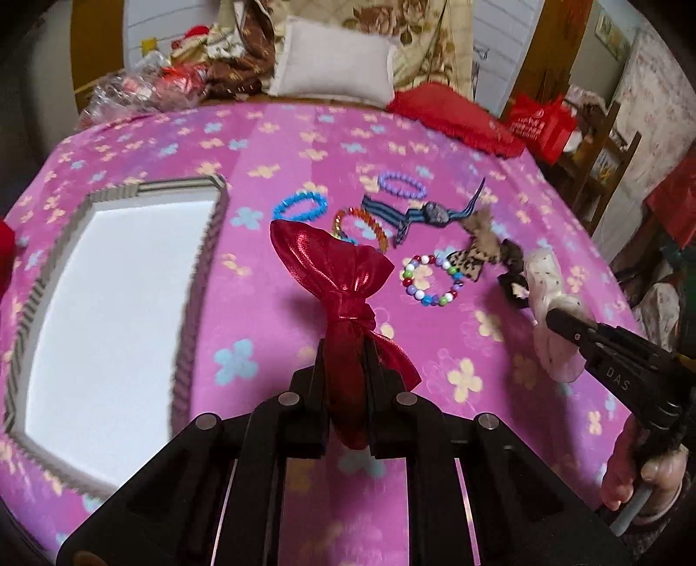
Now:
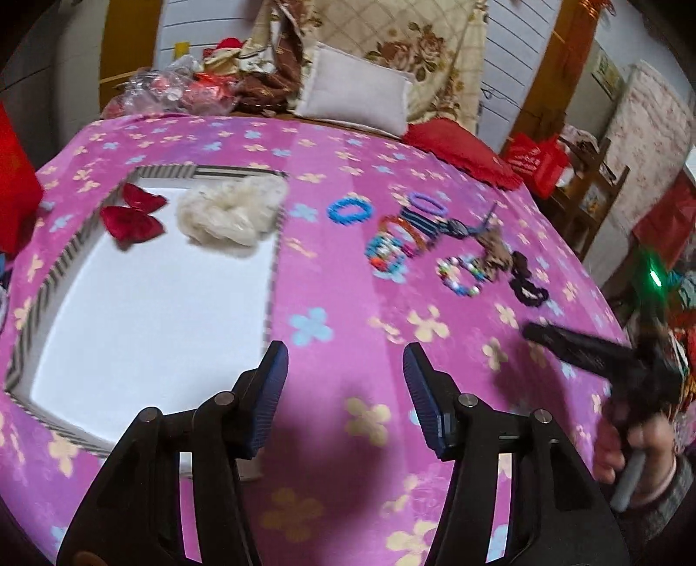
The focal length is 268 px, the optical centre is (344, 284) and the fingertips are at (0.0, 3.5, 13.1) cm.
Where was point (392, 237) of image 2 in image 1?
[349, 235]
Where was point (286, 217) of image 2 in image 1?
[224, 227]
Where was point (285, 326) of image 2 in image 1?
[208, 364]
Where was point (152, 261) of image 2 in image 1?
[101, 297]
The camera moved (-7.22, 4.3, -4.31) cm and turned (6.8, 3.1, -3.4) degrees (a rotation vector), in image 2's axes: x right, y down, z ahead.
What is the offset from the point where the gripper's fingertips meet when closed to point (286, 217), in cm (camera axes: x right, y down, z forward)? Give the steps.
In image 1: (224, 227)
Lens distortion: too large to triangulate
Depth by eye ≈ 31.6 cm
Right of the camera ≈ -7.1 cm
Down from the camera ≈ -8.3 cm
Offset = (right, down, depth) − fingertips = (-7.1, -8.3, 31.6) − (0.0, 3.5, 13.1) = (-7.1, -11.8, 18.5) cm
Would the fingertips close on that exact spot? no
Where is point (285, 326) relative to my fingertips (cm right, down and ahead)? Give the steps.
In image 1: (208, 364)
Lens distortion: too large to triangulate
Depth by eye ≈ 21.7 cm
Right of the camera ≈ -4.9 cm
Down from the camera ≈ 3.5 cm
Offset = (right, down, depth) − fingertips = (-4.9, 3.5, 21.7) − (0.0, 3.5, 13.1) = (-4.9, 0.0, 8.6) cm
Would the fingertips close on that exact spot? no
